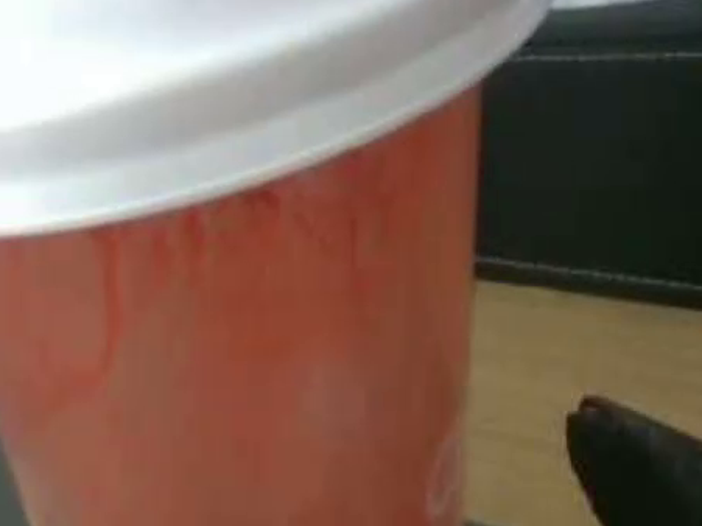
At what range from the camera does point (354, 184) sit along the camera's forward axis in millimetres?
76

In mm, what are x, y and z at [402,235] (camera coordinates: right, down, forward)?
(5, -2, 82)

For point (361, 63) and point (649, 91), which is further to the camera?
point (649, 91)

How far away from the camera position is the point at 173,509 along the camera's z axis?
8.3 cm

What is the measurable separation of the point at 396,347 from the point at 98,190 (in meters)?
0.037

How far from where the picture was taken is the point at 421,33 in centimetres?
7.4

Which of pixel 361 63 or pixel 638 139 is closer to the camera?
pixel 361 63

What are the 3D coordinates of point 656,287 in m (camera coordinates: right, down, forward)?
(0.137, 0.010, 0.382)

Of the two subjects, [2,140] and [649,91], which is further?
[649,91]

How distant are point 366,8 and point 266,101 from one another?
1.1 cm

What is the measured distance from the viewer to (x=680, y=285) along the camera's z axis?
37.8cm

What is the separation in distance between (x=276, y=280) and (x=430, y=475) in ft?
0.119

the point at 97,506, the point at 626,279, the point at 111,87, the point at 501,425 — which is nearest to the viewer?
the point at 111,87

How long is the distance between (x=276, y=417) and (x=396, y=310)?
0.016m

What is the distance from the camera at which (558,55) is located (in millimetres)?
365

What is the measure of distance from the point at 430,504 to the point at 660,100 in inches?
11.33

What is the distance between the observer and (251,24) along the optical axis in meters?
0.066

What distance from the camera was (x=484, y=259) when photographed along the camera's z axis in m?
0.412

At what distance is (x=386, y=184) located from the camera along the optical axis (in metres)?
0.079

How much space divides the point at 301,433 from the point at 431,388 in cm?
2.0

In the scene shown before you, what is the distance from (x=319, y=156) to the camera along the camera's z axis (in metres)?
0.068

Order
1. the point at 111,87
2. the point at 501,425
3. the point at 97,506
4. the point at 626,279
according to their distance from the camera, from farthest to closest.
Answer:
the point at 626,279, the point at 501,425, the point at 97,506, the point at 111,87

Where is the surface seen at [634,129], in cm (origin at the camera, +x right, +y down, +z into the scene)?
(11.9, -4.2, 36.2)
